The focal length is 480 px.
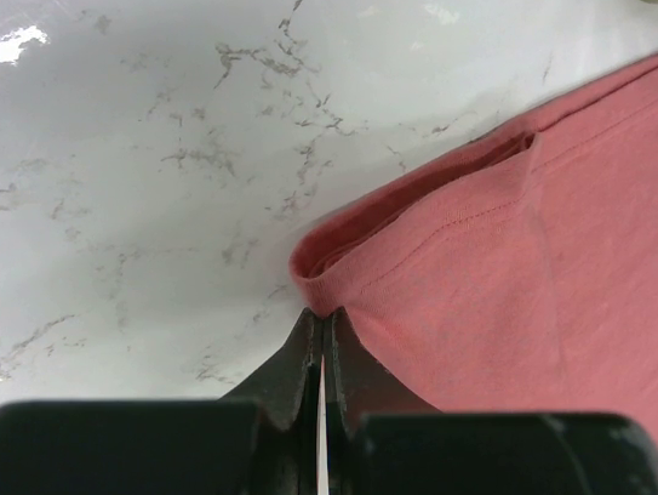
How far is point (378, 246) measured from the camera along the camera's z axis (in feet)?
0.544

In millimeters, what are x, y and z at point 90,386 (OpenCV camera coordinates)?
(-68, 39, 132)

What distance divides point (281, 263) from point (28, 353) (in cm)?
7.4

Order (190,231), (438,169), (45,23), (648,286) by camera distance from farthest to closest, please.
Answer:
(648,286), (438,169), (190,231), (45,23)

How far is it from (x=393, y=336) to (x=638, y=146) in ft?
0.501

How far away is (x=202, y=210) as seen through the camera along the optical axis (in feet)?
0.443

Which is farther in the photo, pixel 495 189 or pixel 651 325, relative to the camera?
pixel 651 325

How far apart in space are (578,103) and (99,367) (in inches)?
7.95

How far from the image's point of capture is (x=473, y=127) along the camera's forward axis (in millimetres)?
174

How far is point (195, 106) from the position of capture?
0.127 metres

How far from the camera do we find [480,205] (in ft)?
0.603

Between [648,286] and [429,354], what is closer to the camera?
[429,354]

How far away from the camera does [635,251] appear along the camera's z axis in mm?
248

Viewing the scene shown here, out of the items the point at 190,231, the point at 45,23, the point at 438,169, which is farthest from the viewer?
the point at 438,169

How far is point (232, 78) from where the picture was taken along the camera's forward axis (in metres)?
0.129

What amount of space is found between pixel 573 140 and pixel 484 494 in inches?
8.04

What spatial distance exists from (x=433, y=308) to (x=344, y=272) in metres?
0.048

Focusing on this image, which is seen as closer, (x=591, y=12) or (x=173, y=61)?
(x=173, y=61)

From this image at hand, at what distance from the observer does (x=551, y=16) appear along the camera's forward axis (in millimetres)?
178

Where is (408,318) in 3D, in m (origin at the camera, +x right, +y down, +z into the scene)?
(0.031, 0.027, 0.183)

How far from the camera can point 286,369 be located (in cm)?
9.3

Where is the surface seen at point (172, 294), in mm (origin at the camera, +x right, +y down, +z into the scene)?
(-45, 14, 137)

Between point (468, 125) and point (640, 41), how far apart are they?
0.101 metres
